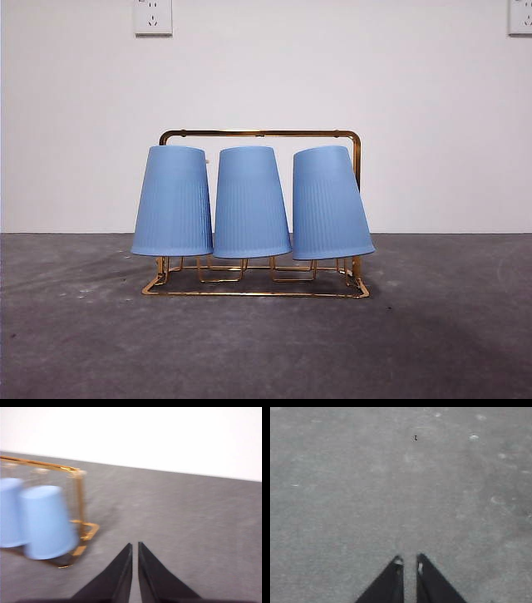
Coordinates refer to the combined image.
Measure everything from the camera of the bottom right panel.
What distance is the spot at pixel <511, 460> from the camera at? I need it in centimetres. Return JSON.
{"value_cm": 42.0}
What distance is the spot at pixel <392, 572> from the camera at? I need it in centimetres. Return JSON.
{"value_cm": 11.0}
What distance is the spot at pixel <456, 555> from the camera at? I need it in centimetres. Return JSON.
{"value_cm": 29.5}
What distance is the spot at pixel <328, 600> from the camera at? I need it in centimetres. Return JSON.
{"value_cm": 25.7}
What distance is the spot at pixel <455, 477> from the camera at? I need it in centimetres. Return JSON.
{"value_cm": 38.8}
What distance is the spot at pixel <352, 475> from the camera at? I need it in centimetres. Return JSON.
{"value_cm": 38.6}
